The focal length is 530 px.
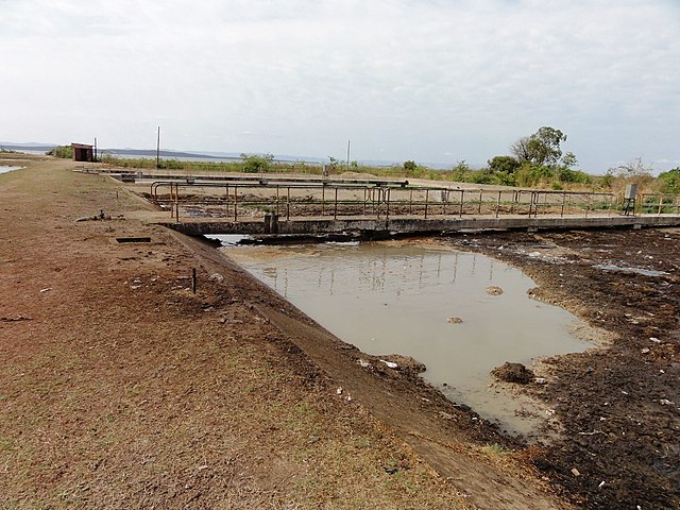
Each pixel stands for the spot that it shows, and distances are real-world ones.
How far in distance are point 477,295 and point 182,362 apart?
7.64m

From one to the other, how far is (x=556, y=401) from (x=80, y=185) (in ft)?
73.6

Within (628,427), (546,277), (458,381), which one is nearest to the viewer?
(628,427)

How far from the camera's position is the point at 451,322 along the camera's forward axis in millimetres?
8906

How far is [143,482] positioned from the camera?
296 cm

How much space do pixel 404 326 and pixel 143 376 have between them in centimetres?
502

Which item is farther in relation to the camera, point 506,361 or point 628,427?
point 506,361

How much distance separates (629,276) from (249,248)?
10.2 meters

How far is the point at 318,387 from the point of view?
437cm

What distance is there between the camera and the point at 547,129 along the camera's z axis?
58500 mm

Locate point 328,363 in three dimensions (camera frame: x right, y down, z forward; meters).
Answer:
(-0.11, 1.09, 5.26)

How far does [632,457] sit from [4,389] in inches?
207

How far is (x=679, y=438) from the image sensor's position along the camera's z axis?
16.9 feet

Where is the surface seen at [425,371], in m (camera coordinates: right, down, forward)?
(1.08, 1.47, 6.64)

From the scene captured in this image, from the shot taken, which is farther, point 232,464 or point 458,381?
point 458,381

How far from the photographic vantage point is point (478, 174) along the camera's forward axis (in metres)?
49.1

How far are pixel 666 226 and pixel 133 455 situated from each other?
88.8 feet

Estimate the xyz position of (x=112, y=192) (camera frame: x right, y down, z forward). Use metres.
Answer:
(-9.05, -2.47, 20.91)

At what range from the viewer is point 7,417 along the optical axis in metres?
3.57

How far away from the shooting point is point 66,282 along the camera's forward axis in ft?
22.9

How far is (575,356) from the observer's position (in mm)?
7391

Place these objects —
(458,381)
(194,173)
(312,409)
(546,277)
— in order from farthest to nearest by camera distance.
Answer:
(194,173), (546,277), (458,381), (312,409)
